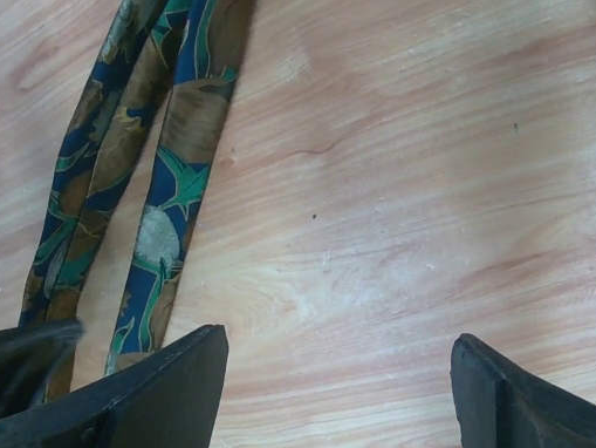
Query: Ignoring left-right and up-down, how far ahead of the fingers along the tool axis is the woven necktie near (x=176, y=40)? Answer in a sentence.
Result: The approach depth from the fingertips to the woven necktie near (x=176, y=40) is about 18.2 centimetres.
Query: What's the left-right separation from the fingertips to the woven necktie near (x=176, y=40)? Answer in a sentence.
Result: The sideways correction needed to align the end effector with the woven necktie near (x=176, y=40) is 8.9 centimetres left.
